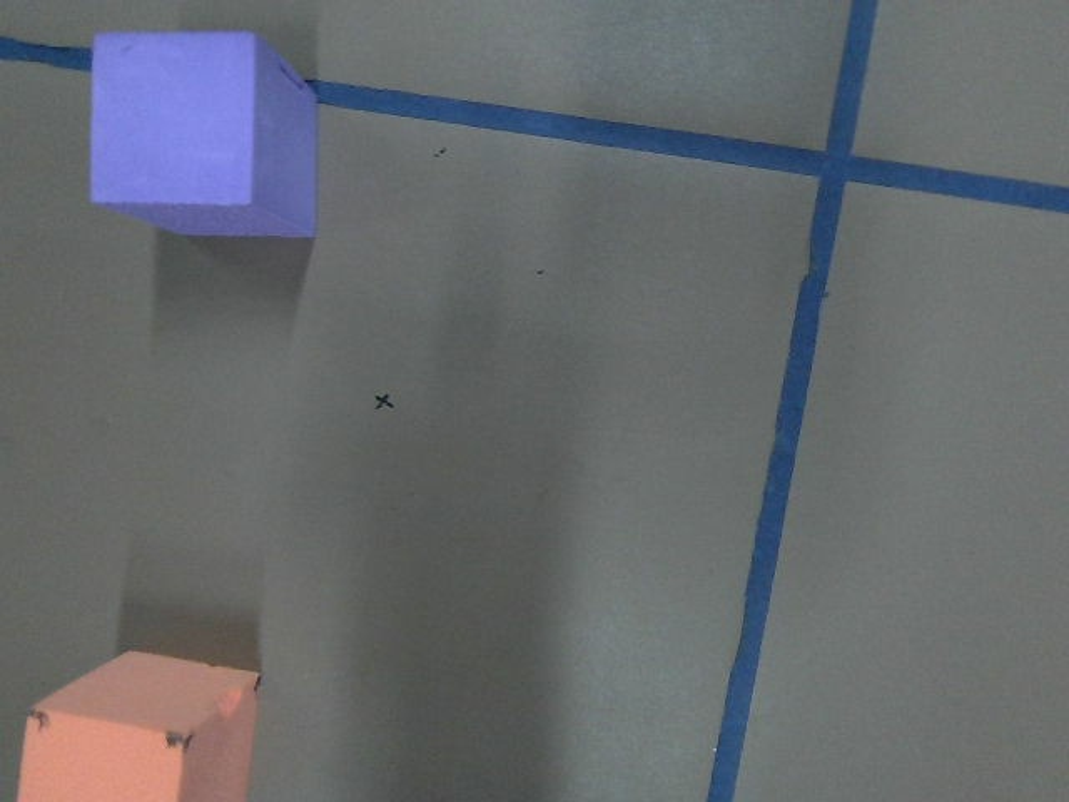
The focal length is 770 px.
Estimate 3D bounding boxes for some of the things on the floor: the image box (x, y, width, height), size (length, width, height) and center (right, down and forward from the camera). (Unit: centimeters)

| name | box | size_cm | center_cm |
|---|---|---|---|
| purple cube | [90, 32, 227, 205] | [6.2, 6.2, 5.9] | [-12.1, -9.7, 29.7] |

